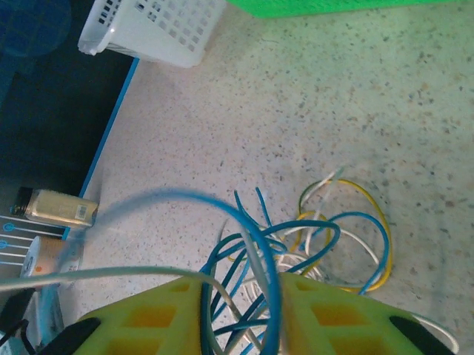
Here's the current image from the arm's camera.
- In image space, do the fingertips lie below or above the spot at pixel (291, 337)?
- The fingertips appear above the spot at pixel (291, 337) in the frame.
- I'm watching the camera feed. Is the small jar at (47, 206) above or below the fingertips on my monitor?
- In the photo, the small jar at (47, 206) is above the fingertips.
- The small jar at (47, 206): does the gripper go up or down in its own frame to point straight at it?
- Move down.
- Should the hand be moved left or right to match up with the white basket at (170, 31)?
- Looks like left.
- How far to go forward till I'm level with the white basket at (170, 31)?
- 26.9 cm.
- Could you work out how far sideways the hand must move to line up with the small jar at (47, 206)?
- Looks like 27.7 cm left.
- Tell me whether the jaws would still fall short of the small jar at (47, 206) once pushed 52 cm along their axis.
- no
